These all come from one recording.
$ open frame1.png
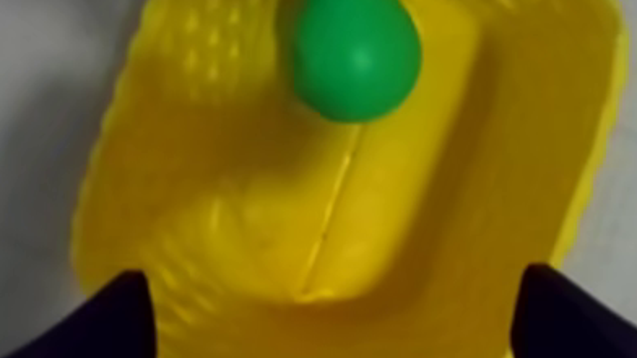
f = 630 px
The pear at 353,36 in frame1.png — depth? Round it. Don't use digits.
twenty-six centimetres
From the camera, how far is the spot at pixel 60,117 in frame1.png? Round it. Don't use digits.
thirty-six centimetres
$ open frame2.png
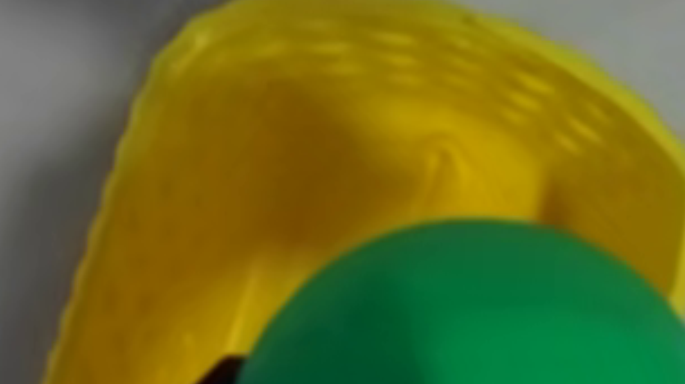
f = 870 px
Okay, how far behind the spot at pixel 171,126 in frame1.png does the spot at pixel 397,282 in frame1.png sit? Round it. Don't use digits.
five centimetres
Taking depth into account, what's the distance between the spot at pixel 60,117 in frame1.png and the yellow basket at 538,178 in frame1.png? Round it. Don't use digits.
twenty-seven centimetres
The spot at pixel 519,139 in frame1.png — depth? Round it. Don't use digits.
twenty-nine centimetres
